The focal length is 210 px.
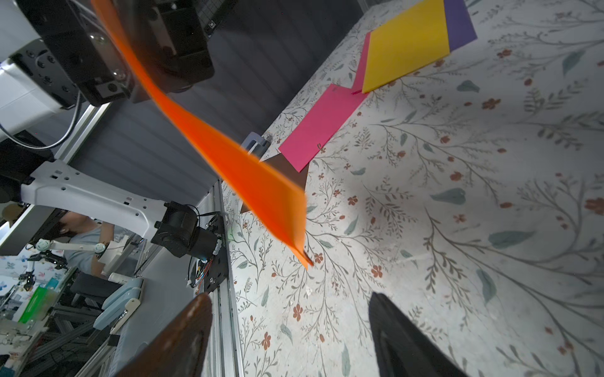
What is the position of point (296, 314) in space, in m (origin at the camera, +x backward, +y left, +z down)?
(-0.292, -0.005, 0.166)

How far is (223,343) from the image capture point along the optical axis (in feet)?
1.167

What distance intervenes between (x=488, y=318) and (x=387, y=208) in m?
0.134

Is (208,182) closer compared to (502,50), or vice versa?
(502,50)

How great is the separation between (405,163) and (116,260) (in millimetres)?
1428

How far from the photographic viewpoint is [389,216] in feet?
0.893

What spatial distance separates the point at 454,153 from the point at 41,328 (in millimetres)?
3585

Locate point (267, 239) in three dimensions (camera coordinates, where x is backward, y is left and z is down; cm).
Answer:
(-41.5, 5.0, 9.9)

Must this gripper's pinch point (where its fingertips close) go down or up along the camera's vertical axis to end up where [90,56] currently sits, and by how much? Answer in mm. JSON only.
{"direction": "up", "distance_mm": 138}

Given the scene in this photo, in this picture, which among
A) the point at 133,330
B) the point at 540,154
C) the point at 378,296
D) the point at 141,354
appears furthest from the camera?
the point at 133,330

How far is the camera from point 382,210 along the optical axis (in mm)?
282

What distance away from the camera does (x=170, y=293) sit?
573 mm

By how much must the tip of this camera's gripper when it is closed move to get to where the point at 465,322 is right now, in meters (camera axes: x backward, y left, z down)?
(-0.085, -0.147, 0.059)

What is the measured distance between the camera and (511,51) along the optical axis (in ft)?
0.895

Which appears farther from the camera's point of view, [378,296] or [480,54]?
[480,54]

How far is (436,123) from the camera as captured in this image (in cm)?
29.2

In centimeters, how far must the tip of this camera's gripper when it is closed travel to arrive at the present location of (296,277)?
24.2

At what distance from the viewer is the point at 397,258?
24.1cm

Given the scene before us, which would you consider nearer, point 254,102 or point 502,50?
point 502,50

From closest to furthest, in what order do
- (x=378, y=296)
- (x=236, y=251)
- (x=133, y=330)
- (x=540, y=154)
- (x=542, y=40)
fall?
(x=378, y=296) < (x=540, y=154) < (x=542, y=40) < (x=236, y=251) < (x=133, y=330)

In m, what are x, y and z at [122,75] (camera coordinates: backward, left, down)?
(-0.168, 0.134, -0.081)

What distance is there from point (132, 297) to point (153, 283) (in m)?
0.064

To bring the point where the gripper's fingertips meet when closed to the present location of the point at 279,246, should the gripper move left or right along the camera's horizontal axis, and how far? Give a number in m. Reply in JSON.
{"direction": "left", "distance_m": 0.024}

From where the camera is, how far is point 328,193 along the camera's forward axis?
14.42 inches

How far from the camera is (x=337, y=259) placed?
29.2 centimetres

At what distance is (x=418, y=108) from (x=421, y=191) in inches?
5.54

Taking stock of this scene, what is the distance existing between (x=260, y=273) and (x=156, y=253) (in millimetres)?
659
